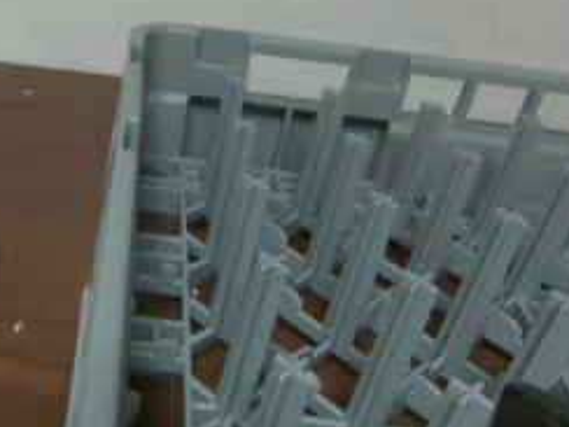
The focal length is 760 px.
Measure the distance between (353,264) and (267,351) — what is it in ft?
0.233

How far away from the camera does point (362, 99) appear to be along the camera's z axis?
451 millimetres

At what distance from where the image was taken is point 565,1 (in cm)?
62.4

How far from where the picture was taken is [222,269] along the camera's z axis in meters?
0.362

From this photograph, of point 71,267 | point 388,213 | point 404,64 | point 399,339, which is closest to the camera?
point 399,339

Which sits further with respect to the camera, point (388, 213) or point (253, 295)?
point (388, 213)

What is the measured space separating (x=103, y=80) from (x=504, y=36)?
31.2 centimetres

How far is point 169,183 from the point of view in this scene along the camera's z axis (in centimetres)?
45.2

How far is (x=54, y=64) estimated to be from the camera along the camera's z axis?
0.582 meters

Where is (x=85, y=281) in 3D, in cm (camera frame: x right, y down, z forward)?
(-10.1, 3.5, 37.5)

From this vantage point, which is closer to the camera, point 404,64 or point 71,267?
point 71,267

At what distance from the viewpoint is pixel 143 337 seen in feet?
1.084

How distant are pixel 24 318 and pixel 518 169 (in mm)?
279

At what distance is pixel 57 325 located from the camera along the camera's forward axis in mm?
344

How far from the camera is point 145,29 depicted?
16.26 inches

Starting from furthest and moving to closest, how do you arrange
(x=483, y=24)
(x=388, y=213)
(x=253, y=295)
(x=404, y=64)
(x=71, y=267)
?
(x=483, y=24) > (x=404, y=64) > (x=71, y=267) > (x=388, y=213) > (x=253, y=295)

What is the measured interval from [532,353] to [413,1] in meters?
0.336

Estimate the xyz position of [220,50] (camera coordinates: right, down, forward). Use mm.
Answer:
(-37, -92, 428)

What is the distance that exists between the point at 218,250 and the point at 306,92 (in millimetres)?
272

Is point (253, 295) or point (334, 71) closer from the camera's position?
point (253, 295)

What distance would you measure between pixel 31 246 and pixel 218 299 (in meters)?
0.108

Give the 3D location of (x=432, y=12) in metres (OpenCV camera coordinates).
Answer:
(0.109, -0.154, 0.612)

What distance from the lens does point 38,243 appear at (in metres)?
0.392
